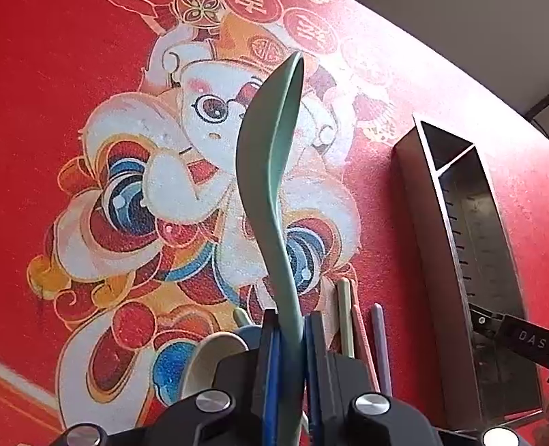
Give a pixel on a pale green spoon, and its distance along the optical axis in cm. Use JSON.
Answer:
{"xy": [269, 163], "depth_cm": 11.1}

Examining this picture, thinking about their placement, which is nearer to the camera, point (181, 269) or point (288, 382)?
point (288, 382)

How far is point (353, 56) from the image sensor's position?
435mm

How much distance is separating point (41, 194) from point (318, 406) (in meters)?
0.208

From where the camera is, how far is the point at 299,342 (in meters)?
0.107

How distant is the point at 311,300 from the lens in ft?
0.895

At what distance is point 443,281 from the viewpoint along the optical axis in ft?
1.000

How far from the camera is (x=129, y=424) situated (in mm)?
189

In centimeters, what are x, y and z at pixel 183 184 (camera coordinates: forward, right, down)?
(26.8, -5.9, -2.5)

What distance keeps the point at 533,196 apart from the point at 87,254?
0.546 metres

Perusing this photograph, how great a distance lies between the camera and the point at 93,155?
0.247 meters

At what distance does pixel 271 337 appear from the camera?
103mm

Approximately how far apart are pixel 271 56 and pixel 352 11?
203 mm

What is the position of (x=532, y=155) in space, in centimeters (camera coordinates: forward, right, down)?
(56.4, 40.3, -10.4)

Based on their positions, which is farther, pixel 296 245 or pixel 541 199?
pixel 541 199

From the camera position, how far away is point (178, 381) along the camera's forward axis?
0.211 metres

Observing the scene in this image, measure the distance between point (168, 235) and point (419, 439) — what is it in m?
0.205

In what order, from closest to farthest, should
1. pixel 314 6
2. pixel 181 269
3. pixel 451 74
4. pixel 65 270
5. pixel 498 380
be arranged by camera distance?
pixel 65 270 < pixel 181 269 < pixel 498 380 < pixel 314 6 < pixel 451 74
